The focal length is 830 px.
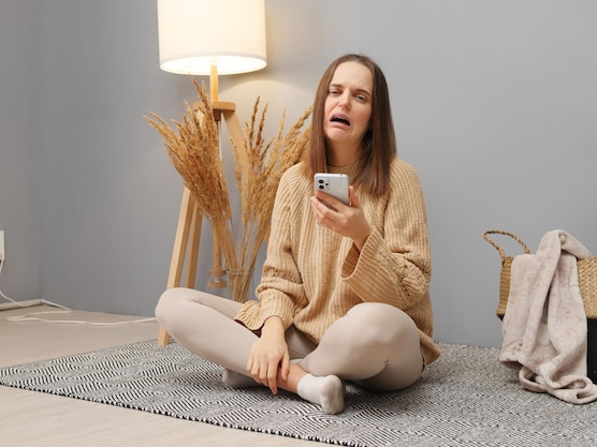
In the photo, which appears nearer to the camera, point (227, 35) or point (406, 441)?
point (406, 441)

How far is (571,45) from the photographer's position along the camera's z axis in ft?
6.79

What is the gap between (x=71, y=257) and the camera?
3182 millimetres

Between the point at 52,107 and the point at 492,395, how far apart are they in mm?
2216

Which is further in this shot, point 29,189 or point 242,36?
point 29,189

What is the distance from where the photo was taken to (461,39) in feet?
7.38

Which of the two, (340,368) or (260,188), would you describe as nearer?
(340,368)

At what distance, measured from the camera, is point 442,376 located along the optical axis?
1838 millimetres

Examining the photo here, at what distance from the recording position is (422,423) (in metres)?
1.42

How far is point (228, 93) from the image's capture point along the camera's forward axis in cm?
273

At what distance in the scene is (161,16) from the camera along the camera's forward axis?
7.98 ft

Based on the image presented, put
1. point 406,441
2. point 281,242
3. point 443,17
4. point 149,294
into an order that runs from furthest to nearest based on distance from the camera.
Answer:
point 149,294
point 443,17
point 281,242
point 406,441

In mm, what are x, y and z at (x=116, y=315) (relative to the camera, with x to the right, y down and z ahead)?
(-659, 334, 2986)

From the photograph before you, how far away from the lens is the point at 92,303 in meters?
3.11

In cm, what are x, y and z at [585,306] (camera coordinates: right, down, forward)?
(60, 17, 172)

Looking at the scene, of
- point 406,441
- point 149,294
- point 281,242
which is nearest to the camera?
point 406,441

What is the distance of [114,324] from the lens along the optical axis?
2781 mm

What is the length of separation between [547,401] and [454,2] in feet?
3.80

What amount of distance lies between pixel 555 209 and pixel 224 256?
93 centimetres

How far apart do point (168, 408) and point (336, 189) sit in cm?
52

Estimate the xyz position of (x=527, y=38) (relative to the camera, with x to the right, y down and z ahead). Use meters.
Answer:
(0.59, -0.48, 2.14)

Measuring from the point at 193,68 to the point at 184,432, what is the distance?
1454 millimetres

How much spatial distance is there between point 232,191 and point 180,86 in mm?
420
